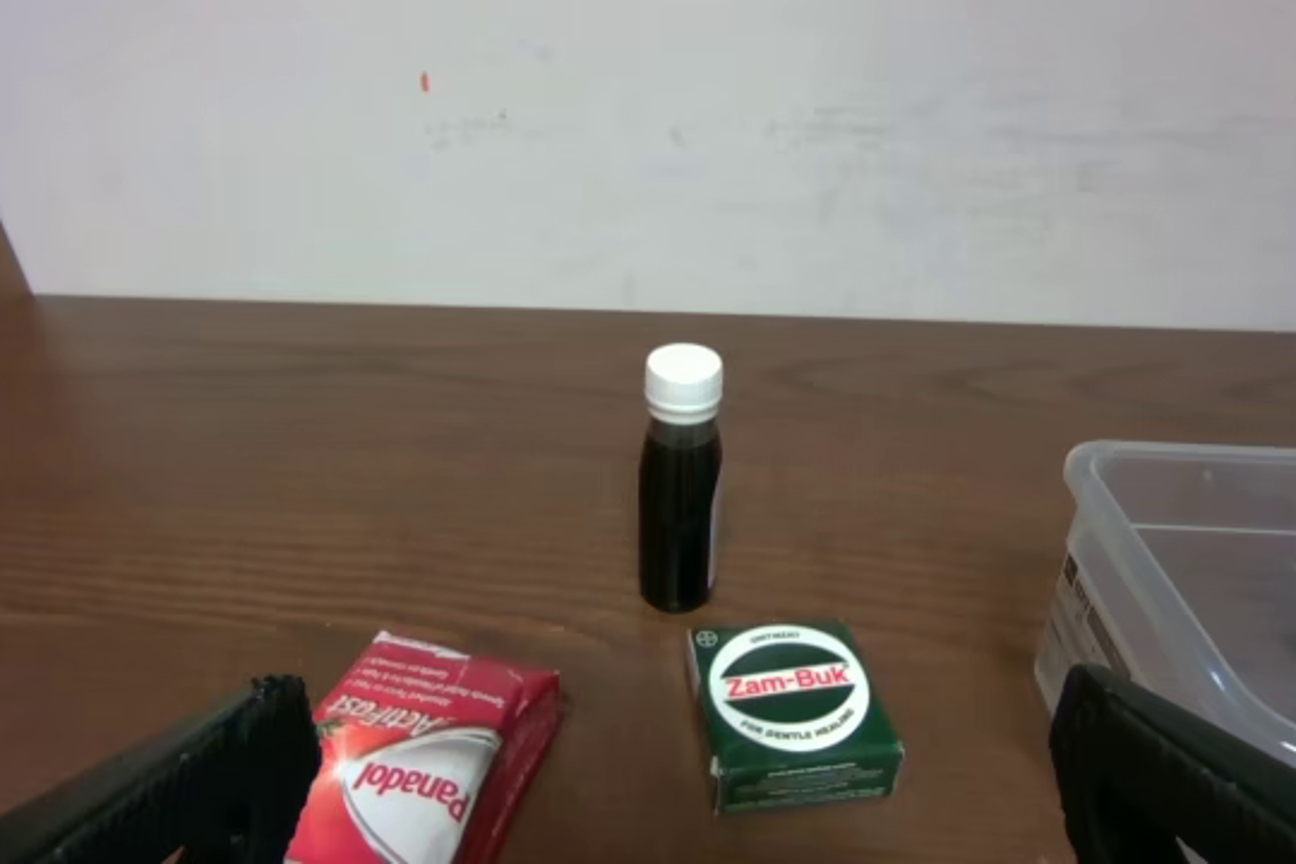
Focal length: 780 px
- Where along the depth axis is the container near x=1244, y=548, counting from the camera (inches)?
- Close to 11.2 in.
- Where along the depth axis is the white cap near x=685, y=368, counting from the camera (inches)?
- Close to 11.5 in.
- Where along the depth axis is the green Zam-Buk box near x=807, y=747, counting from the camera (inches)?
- Close to 10.1 in.
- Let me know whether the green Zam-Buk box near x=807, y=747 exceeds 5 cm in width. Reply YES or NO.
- YES
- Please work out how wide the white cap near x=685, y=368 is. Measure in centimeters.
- 2.8 cm or so.
